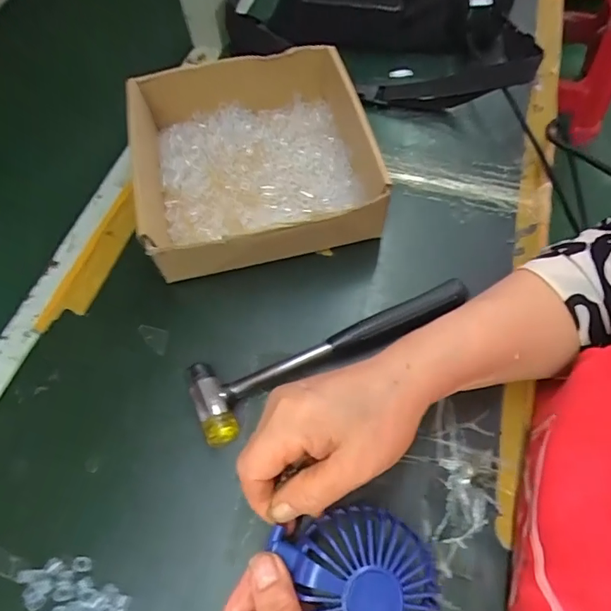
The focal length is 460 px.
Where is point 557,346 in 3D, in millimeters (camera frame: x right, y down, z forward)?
(166, 27, 307)

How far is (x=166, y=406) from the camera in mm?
354

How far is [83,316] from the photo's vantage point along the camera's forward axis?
15.59 inches

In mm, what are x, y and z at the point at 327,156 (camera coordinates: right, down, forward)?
(21, -146, 455)

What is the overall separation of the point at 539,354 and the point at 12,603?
375 mm

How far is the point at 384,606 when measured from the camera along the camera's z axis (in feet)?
0.82

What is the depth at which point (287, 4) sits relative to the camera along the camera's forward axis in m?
0.56

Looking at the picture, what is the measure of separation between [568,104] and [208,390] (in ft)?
4.36

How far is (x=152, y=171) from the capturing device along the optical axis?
430 mm

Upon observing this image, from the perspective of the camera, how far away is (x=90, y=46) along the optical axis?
60.7 centimetres

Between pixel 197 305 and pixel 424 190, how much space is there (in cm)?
24.4

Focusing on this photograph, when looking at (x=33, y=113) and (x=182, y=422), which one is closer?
(x=182, y=422)

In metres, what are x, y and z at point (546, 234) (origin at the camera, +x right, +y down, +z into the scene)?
(0.222, -0.065, 0.428)

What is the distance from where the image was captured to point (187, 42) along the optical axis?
543mm

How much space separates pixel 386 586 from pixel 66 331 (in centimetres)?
30.9

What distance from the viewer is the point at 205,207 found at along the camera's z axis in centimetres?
43.6

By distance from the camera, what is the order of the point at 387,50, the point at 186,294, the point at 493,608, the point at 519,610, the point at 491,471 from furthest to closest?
the point at 387,50
the point at 186,294
the point at 491,471
the point at 493,608
the point at 519,610

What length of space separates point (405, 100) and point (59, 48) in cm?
46.7

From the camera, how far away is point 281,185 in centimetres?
44.7

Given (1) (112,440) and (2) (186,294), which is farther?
(2) (186,294)

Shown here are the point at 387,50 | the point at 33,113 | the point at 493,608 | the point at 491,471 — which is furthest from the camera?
the point at 33,113

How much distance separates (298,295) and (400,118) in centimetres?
23.8

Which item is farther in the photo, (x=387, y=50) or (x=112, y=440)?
(x=387, y=50)
